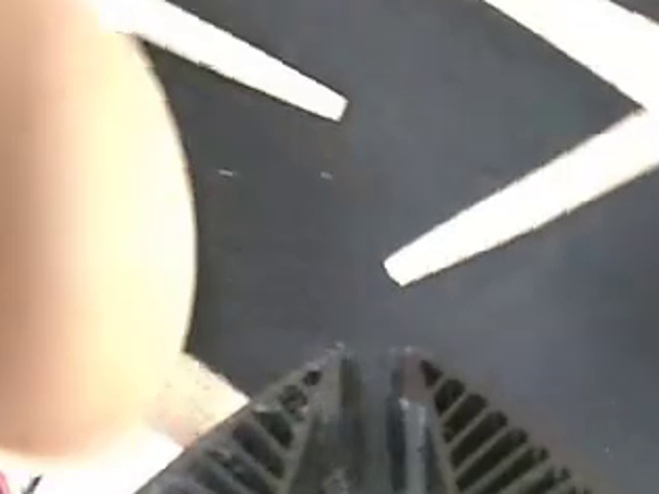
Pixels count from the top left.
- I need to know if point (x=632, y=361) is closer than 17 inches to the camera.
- yes
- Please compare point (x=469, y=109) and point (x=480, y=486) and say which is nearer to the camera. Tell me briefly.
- Point (x=480, y=486) is closest.
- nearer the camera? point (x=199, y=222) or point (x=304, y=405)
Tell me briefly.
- That's point (x=304, y=405).
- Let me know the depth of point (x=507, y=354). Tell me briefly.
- About 7.3 inches.
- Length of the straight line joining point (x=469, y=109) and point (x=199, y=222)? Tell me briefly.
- That's roughly 2.1 inches.
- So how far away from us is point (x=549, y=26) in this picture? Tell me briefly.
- Looks like 6.0 inches.
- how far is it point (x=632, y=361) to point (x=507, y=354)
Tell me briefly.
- Just about 1.0 inches.
